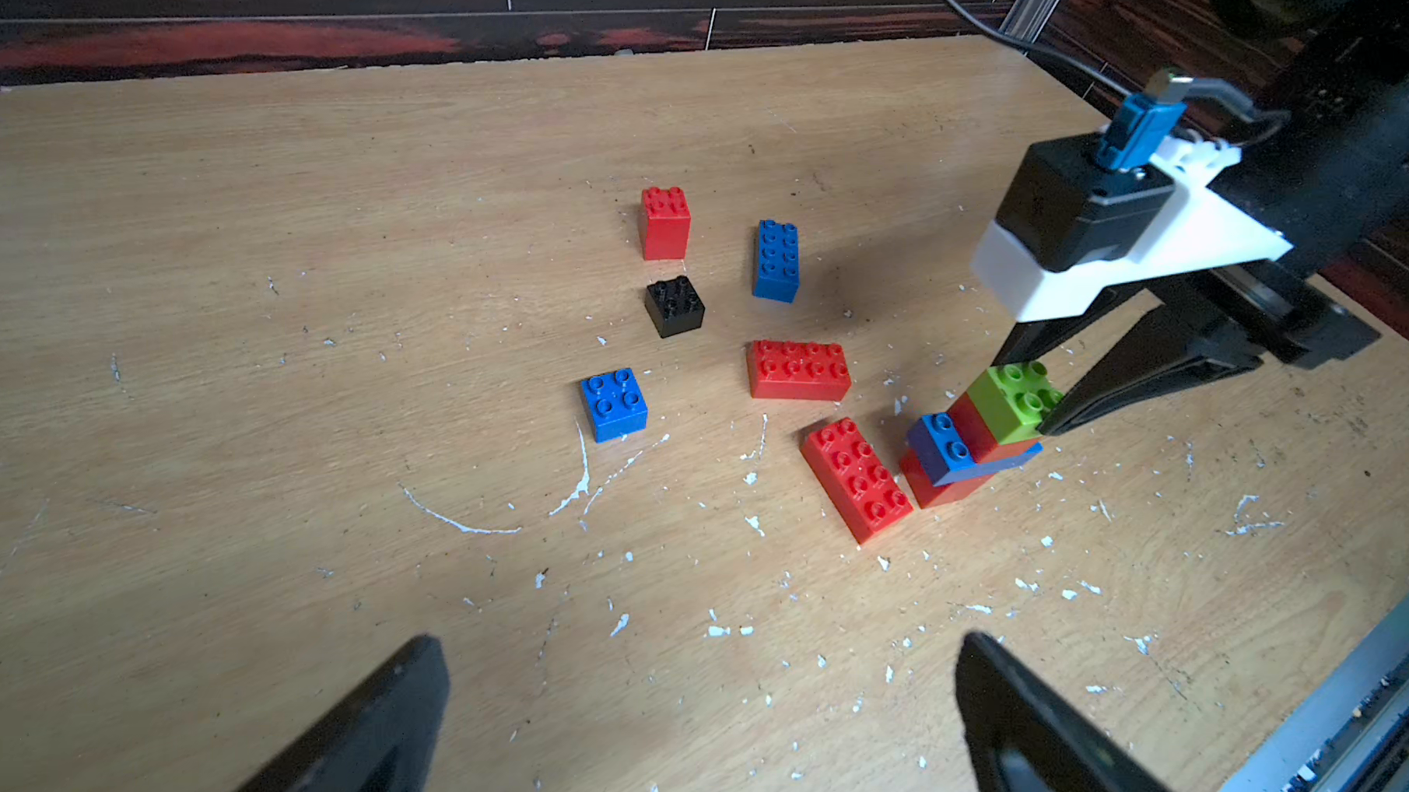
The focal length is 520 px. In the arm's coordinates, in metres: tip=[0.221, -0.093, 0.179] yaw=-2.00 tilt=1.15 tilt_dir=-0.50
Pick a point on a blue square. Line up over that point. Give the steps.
Blue square: pixel (932, 439)
Spot straight below the gripper: (623, 743)
Error right in the picture ~ 0.155 m
Error up in the picture ~ 0.126 m
Picture right, in the arm's axes = (cos(yaw), sin(yaw)) = (cos(-2.00), sin(-2.00)) = (-0.416, -0.909)
Picture up, in the arm's axes = (-sin(yaw), cos(yaw)) = (0.909, -0.416)
Move = error right * picture right + error up * picture up = 0.155 * (-0.416, -0.909) + 0.126 * (0.909, -0.416) = (0.050, -0.193) m
Goal = tip + move = (0.221, -0.093) + (0.050, -0.193) = (0.271, -0.286) m
Distance to move = sqrt(0.050**2 + (-0.193)**2) = 0.199 m
Lined up before moving (within 0.02 m)? 0.199 >= 0.02, so no
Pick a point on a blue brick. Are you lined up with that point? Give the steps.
Blue brick: pixel (611, 393)
Spot straight below the gripper: (623, 743)
Error right in the picture ~ -0.020 m
Error up in the picture ~ 0.158 m
Picture right, in the arm's axes = (cos(yaw), sin(yaw)) = (cos(-2.00), sin(-2.00)) = (-0.416, -0.909)
Picture up, in the arm's axes = (-sin(yaw), cos(yaw)) = (0.909, -0.416)
Move = error right * picture right + error up * picture up = -0.020 * (-0.416, -0.909) + 0.158 * (0.909, -0.416) = (0.152, -0.048) m
Goal = tip + move = (0.221, -0.093) + (0.152, -0.048) = (0.373, -0.141) m
Distance to move = sqrt(0.152**2 + (-0.048)**2) = 0.159 m
Lined up (within 0.02 m)? 0.159 >= 0.02, so no
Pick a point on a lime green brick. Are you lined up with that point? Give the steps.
Lime green brick: pixel (1015, 397)
Spot straight below the gripper: (623, 743)
Error right in the picture ~ 0.174 m
Error up in the picture ~ 0.125 m
Picture right, in the arm's axes = (cos(yaw), sin(yaw)) = (cos(-2.00), sin(-2.00)) = (-0.416, -0.909)
Picture up, in the arm's axes = (-sin(yaw), cos(yaw)) = (0.909, -0.416)
Move = error right * picture right + error up * picture up = 0.174 * (-0.416, -0.909) + 0.125 * (0.909, -0.416) = (0.041, -0.210) m
Goal = tip + move = (0.221, -0.093) + (0.041, -0.210) = (0.262, -0.303) m
Distance to move = sqrt(0.041**2 + (-0.210)**2) = 0.214 m
Lined up (within 0.02 m)? 0.214 >= 0.02, so no
